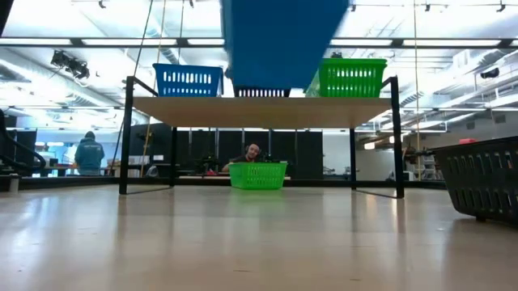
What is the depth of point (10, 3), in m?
0.339
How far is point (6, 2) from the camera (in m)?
0.337
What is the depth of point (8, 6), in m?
0.340
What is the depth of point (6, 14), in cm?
34.3
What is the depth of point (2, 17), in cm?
34.2
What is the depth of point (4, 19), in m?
0.344
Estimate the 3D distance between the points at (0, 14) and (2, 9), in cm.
0.8
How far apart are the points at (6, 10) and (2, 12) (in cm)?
0.6
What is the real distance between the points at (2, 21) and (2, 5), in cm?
2.1
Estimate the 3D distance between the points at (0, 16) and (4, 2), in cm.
2.0
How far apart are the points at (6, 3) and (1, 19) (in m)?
0.023
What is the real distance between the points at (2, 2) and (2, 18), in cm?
2.1
